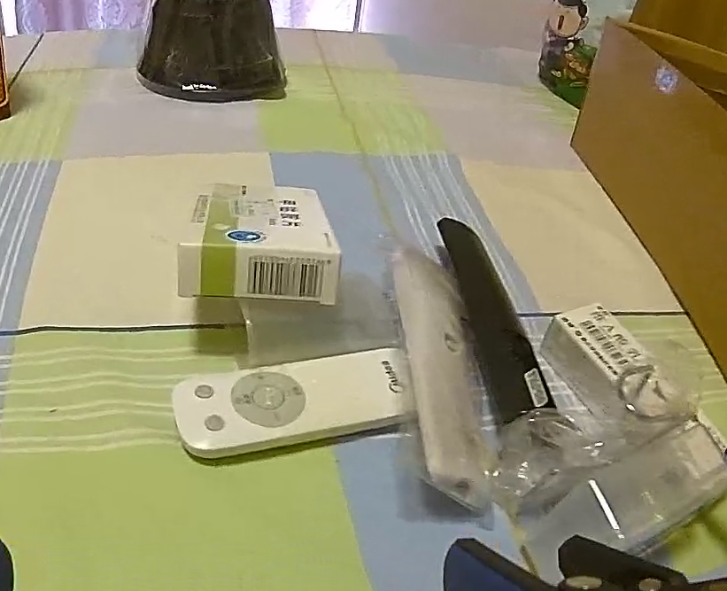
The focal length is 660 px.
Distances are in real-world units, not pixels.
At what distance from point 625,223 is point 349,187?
21.9 centimetres

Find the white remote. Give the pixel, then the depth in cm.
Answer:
(290, 414), 27.0 cm

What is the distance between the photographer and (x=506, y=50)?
0.753 metres

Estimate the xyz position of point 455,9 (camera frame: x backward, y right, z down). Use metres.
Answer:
(-1.058, 0.174, -0.490)

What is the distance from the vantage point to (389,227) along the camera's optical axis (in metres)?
0.414

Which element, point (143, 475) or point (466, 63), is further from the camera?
point (466, 63)

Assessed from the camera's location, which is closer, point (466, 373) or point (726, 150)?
point (466, 373)

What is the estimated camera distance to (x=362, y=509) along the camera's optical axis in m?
0.256

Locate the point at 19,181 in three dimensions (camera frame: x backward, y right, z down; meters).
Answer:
(-0.389, -0.222, -0.081)

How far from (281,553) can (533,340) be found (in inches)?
7.59

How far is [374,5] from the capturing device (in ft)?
4.684

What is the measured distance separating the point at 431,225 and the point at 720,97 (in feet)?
1.165

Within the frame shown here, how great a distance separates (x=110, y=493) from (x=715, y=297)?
367 millimetres

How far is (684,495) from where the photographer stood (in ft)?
0.733

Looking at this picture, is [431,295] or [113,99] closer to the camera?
[431,295]

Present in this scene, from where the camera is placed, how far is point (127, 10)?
1347mm

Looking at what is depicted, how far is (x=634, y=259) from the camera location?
1.477 feet

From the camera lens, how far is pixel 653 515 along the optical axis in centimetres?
21.4
